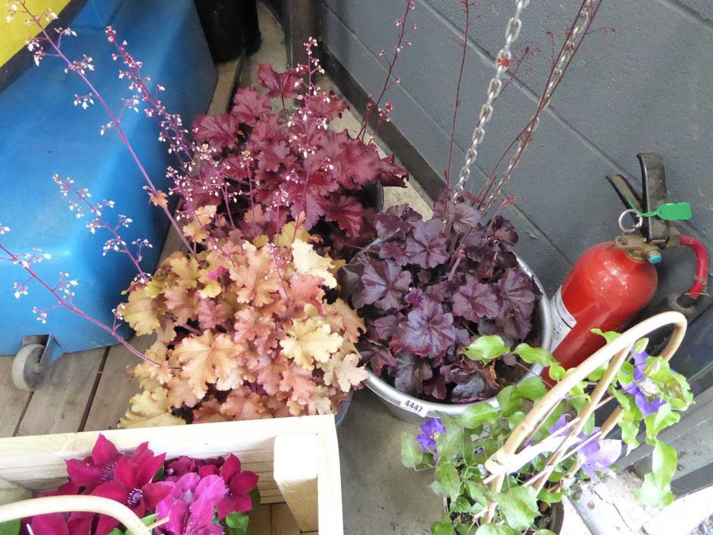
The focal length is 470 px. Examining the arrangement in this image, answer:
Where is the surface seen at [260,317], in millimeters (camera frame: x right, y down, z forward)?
(-174, 90, 839)

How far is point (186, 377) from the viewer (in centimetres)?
84

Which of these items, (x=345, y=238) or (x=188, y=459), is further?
(x=345, y=238)

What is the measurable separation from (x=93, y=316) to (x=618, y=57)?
124 cm

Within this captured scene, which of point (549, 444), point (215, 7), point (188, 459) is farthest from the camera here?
point (215, 7)

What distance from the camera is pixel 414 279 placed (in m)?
1.08

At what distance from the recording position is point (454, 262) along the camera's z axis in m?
1.04

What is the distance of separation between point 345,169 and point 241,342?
484 mm

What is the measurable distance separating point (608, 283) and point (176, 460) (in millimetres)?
831

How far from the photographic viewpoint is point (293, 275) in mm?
868

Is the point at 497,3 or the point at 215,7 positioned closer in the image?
the point at 497,3

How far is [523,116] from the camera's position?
1121 mm

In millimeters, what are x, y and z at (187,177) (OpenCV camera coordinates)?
(-382, -203, 1052)

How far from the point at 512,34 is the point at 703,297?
57 cm

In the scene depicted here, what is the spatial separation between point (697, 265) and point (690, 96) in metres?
0.29

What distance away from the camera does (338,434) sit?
1210 millimetres

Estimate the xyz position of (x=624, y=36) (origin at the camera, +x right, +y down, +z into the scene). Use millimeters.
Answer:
(479, -412, 831)

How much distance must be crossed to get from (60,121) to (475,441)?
116cm

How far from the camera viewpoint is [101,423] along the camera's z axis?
1149 mm

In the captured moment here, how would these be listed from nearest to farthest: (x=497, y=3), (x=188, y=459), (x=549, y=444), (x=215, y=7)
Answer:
1. (x=549, y=444)
2. (x=188, y=459)
3. (x=497, y=3)
4. (x=215, y=7)

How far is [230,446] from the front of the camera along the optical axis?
72 centimetres

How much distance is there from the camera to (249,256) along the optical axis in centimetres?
87
